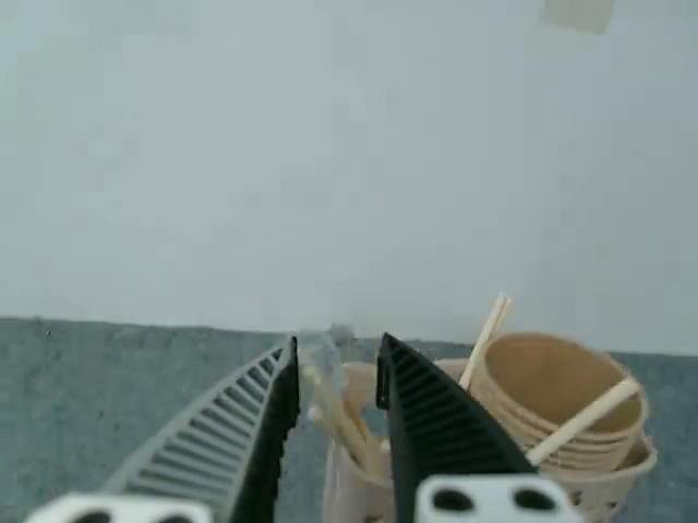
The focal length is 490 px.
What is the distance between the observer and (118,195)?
0.46m

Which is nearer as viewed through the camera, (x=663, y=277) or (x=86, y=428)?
(x=86, y=428)

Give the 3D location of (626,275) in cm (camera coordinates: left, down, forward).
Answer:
(-30.7, 2.0, 52.9)

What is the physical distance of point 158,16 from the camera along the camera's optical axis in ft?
1.23

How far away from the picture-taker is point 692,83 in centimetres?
41.3

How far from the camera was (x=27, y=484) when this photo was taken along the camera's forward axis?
0.33m

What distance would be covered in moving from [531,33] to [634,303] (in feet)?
1.08

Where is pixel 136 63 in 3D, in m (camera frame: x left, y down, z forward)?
(0.159, -0.153, 0.395)

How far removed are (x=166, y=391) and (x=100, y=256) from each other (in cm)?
17.3

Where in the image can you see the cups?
[556, 393]

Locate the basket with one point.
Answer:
[351,485]

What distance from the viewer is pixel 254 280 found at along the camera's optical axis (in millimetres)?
523

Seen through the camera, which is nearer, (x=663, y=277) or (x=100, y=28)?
(x=100, y=28)

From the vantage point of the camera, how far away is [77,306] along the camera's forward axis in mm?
536

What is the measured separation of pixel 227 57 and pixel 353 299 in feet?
0.88

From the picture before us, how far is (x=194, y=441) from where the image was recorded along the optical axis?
0.09m

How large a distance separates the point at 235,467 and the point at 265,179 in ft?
1.29

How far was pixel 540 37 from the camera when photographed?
0.40 meters
